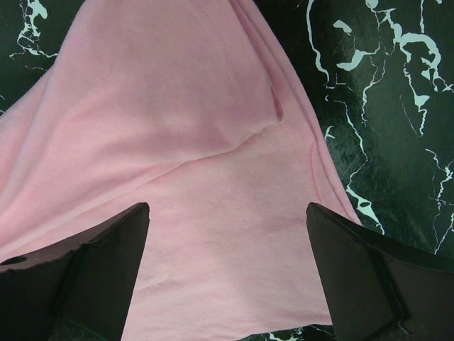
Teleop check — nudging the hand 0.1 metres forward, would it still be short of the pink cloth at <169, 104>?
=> No.
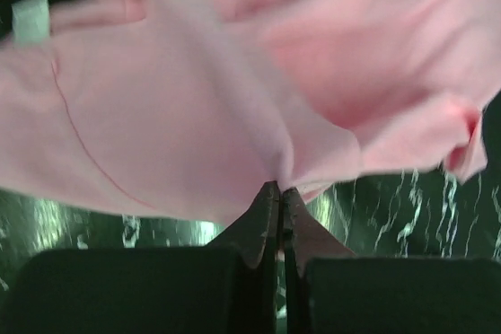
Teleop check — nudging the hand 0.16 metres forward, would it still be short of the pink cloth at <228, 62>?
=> No.
